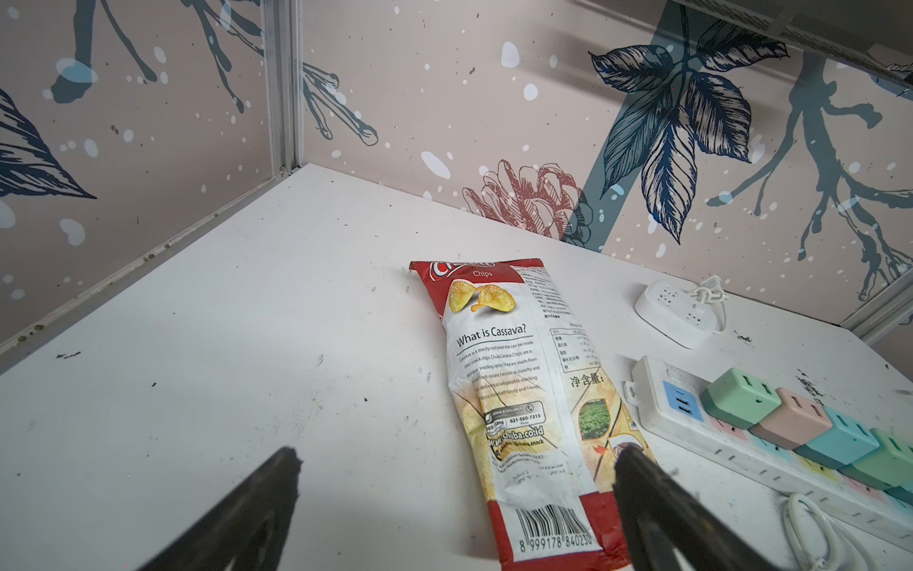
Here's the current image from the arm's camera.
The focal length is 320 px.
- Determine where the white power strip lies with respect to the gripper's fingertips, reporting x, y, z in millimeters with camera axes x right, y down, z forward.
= [224, 80, 209]
